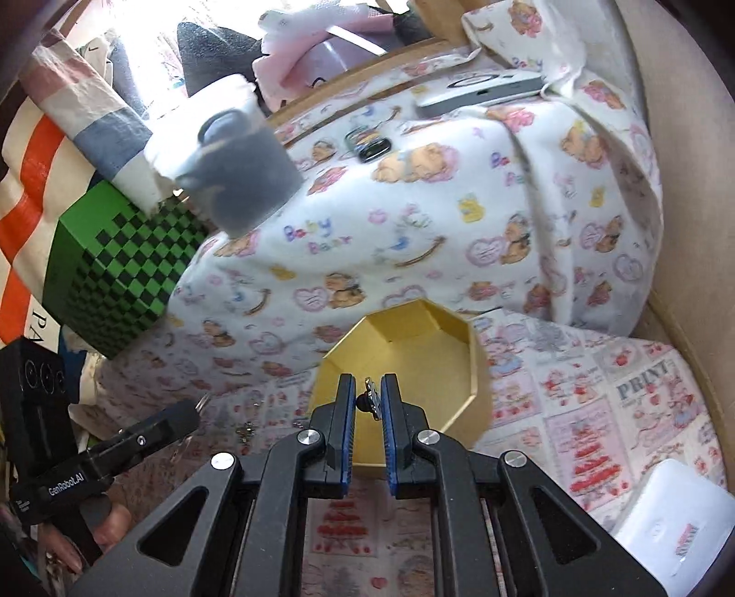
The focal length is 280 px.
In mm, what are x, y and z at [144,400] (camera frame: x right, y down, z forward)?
(-401, 164, 367)

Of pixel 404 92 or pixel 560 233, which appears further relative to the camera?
pixel 404 92

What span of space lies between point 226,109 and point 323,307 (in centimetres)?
16.6

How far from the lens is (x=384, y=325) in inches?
9.08

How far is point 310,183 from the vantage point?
18.2 centimetres

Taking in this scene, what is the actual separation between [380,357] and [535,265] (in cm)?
15.2

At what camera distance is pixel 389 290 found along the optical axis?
0.694 feet

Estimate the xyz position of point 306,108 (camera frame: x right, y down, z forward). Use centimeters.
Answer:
(-6.1, -20.2, 22.6)

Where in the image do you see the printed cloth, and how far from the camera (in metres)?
(597,413), 0.134 metres

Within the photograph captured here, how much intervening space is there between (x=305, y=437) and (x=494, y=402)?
0.146 metres

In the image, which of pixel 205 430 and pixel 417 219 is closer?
pixel 417 219

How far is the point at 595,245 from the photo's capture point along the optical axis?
0.566ft

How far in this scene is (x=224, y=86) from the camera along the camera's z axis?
0.121 meters

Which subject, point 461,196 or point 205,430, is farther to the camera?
point 205,430

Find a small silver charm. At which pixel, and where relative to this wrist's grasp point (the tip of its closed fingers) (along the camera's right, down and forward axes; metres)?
[371,398], offset (0.001, 0.007, 0.004)

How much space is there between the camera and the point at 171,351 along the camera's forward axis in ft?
0.863

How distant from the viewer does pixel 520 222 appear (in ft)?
0.543

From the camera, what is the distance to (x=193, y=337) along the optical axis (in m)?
0.244

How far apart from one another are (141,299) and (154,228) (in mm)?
77
